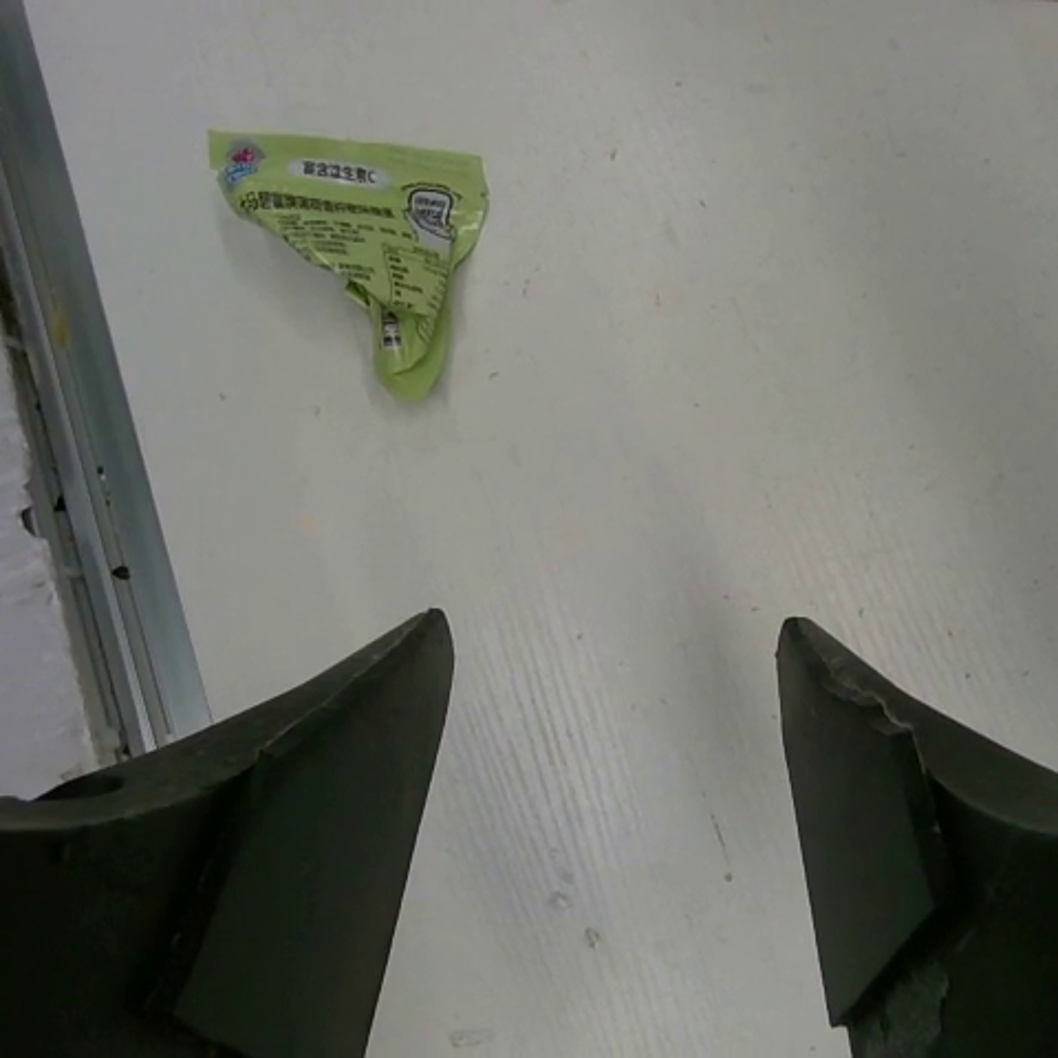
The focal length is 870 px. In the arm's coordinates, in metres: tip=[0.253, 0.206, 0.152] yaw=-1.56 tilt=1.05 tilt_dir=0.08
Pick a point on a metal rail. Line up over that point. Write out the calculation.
Metal rail: at (65, 419)
Where the gripper would land: (673, 657)
Error right in the image ≈ -0.239 m
Error up in the image ≈ 0.089 m
Image right, in the arm's axes = (cos(yaw), sin(yaw)) = (cos(-1.56), sin(-1.56)) = (0.011, -1.000)
Image up, in the arm's axes = (-sin(yaw), cos(yaw)) = (1.000, 0.011)
Move = error right × image right + error up × image up = -0.239 × (0.011, -1.000) + 0.089 × (1.000, 0.011) = (0.086, 0.240) m
New position = tip + move = (0.253, 0.206) + (0.086, 0.240) = (0.339, 0.446) m
Length of the move = √(0.086² + 0.240²) = 0.255 m
Lined up already (within 0.02 m)? 0.255 ≥ 0.02, so no
